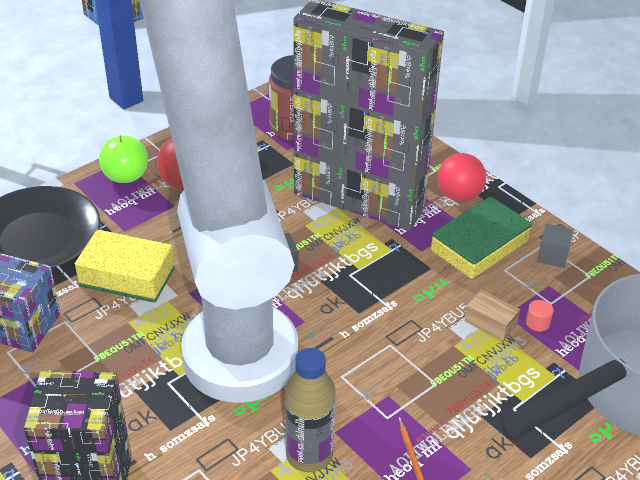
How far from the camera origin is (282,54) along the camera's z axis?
2.858 metres

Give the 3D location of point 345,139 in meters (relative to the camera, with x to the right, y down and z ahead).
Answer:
(0.033, -0.129, 1.349)

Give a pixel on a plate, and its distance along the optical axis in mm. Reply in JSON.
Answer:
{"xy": [46, 224], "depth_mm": 1393}

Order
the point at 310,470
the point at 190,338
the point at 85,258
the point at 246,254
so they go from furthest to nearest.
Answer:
the point at 85,258
the point at 190,338
the point at 310,470
the point at 246,254

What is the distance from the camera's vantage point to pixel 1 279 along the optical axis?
1.206 m

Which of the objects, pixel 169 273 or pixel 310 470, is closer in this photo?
pixel 310 470

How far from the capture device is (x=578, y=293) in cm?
131.8

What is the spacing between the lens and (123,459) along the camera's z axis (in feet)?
3.543

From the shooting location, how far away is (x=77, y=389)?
3.330ft

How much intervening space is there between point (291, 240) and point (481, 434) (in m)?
0.349

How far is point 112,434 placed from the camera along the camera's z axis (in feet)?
3.347

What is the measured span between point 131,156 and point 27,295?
1.002 ft

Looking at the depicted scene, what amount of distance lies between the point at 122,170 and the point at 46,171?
111.2cm

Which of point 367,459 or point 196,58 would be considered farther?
point 367,459

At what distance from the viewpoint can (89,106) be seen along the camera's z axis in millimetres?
2666

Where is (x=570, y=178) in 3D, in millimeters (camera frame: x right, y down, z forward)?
(593, -146, 2481)

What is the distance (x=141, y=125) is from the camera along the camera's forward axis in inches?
102.75

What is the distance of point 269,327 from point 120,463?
222 millimetres
